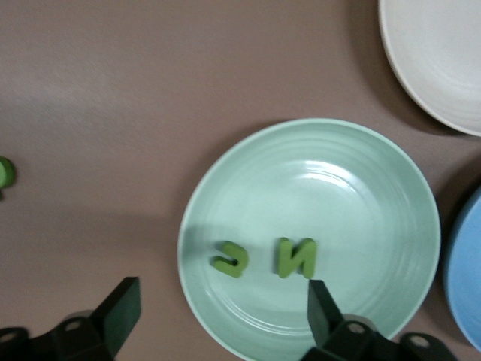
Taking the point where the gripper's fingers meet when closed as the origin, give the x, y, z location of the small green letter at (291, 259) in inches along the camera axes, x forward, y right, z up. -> [2.6, 1.9, 0.1]
